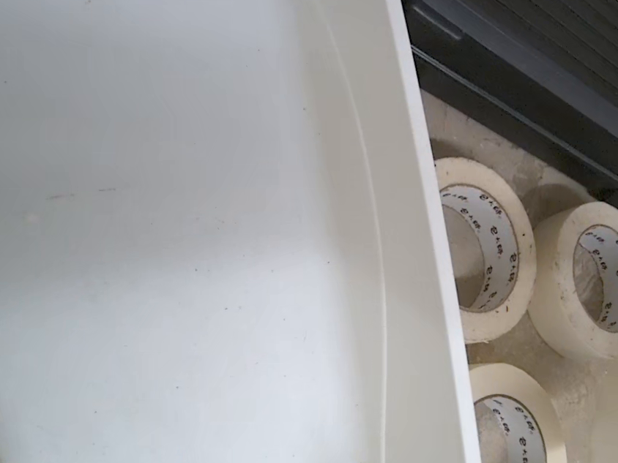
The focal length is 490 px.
(1) Need to know if the surface at (484, 122) is further from the camera than the storage box seen at (22, 88).
Solution: Yes.
(2) Where along the depth axis is the surface at (171, 91), counting from the camera? Use a full sentence.
Solution: From the viewpoint of this photo, the surface at (171, 91) is 30.1 cm away.
(3) How far back from the lens is the surface at (295, 32)? Use a full sentence.
Solution: The camera sees the surface at (295, 32) at a depth of 33.0 cm.
(4) Check whether the distance from the camera to the surface at (359, 397) exceeds 38 cm.
Solution: No.
(5) The surface at (151, 63) — depth? Use a full sentence.
Solution: Looking through the camera, the surface at (151, 63) is about 30.1 cm away.
(6) Estimate the camera's range to the surface at (472, 357). Use a full sentence.
Solution: The camera is separated from the surface at (472, 357) by 32.8 cm.
(7) How far is the surface at (484, 122) from the storage box seen at (22, 88)? Use a full sentence.
Solution: The storage box seen at (22, 88) lies at a distance from the surface at (484, 122) of about 28.2 cm.
